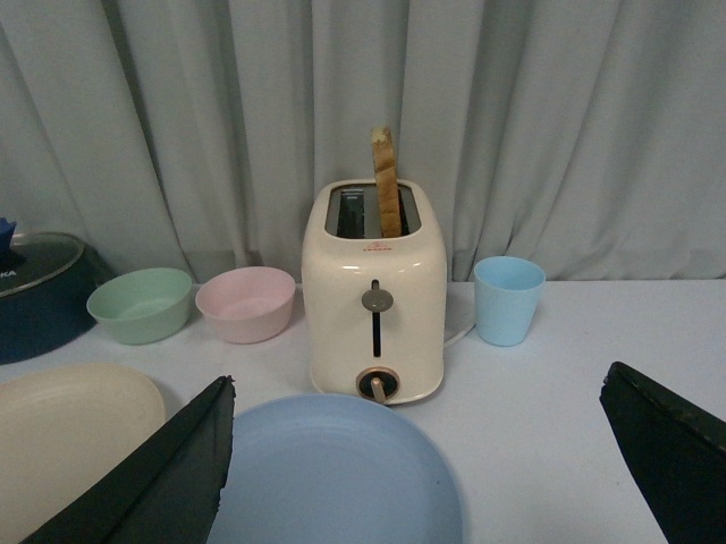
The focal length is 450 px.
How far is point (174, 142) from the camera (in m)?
0.51
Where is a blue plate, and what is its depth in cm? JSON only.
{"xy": [329, 467], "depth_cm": 37.1}
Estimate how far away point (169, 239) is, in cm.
58.3
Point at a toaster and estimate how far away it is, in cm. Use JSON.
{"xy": [374, 289], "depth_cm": 35.1}
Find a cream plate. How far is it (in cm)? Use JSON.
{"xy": [74, 419], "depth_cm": 42.1}
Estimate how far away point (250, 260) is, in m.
0.60
